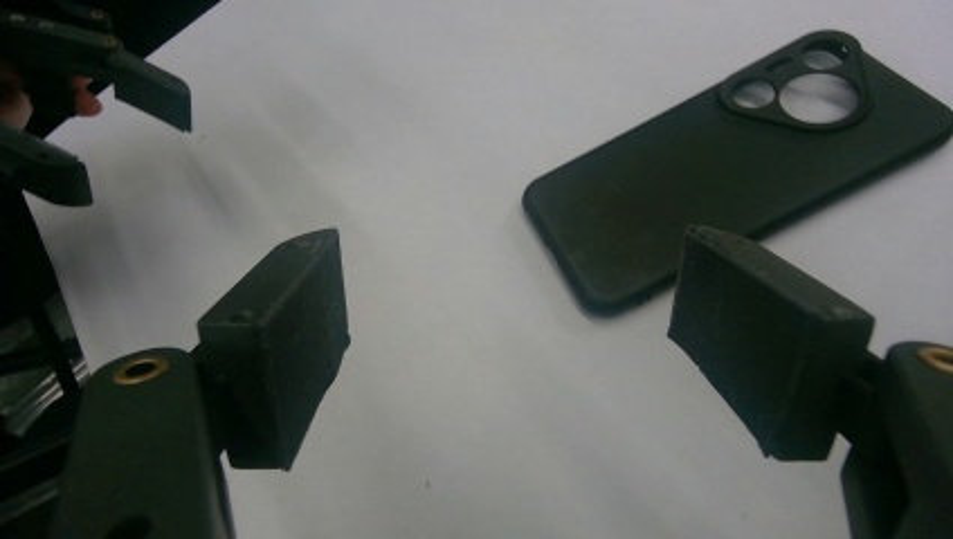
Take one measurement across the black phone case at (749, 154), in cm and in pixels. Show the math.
True span ≈ 16.2 cm
Edge pixels: (555, 257), (897, 77)
Span in pixels = sqrt((897 - 555)^2 + (257 - 77)^2) = 386 px
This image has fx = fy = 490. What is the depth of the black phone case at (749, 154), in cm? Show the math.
Distance from the camera = focal length * true span / span in pixels = 490 * 16.2 / 386 = 20.6 cm
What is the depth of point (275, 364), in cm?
7.1
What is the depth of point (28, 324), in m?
1.225
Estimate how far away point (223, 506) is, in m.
0.050
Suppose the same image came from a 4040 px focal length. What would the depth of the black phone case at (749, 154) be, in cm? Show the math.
Distance from the camera = focal length * true span / span in pixels = 4040 * 16.2 / 386 = 169.6 cm
